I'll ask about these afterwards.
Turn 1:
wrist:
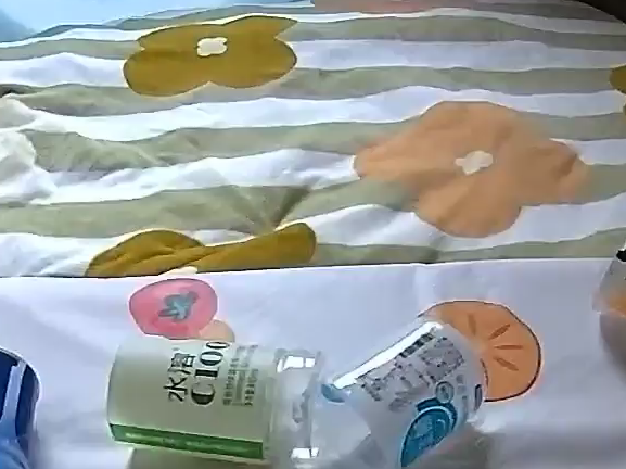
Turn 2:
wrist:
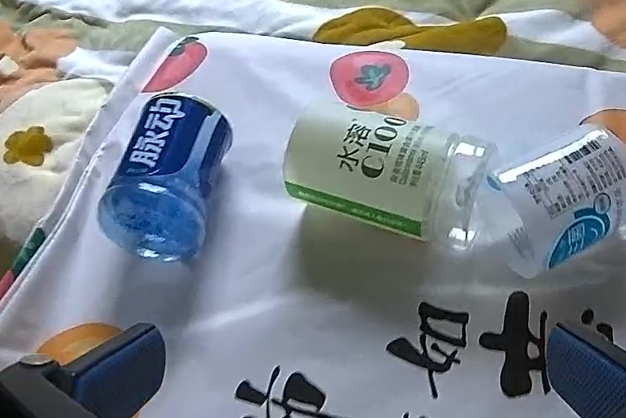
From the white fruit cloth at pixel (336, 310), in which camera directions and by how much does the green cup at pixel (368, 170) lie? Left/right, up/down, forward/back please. 17 millimeters to the right / 75 millimeters up / 12 millimeters back
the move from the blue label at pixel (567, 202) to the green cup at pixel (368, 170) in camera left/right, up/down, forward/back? 97 millimeters to the left / 16 millimeters up / 28 millimeters forward
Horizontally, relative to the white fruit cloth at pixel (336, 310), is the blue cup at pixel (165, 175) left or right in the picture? left
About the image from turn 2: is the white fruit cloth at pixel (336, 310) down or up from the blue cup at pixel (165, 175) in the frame down
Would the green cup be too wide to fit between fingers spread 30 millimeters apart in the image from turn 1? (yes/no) yes
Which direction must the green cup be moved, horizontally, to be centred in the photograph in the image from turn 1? right
